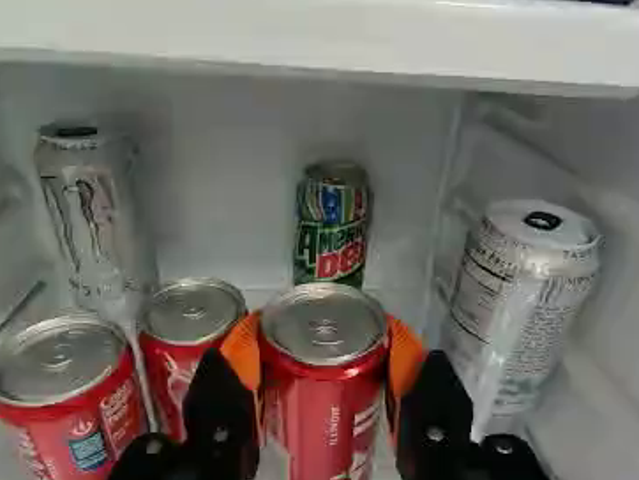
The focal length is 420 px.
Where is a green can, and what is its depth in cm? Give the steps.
Location: (332, 232)
Endpoints: (296, 222), (370, 224)
Size in the image = sqrt((370 - 296)^2 + (224 - 222)^2) = 74 px
Actual size: about 6.3 cm
Distance = focal length * actual size / size in the image = 420 * 6.3 / 74 = 35.8 cm
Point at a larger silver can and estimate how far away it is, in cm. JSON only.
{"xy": [516, 293], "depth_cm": 21.1}
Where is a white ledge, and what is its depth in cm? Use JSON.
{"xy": [274, 11], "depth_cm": 8.5}
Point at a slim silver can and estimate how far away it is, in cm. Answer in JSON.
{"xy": [94, 214], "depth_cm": 28.8}
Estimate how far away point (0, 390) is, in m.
0.169
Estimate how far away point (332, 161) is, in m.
0.378
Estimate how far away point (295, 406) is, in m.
0.170
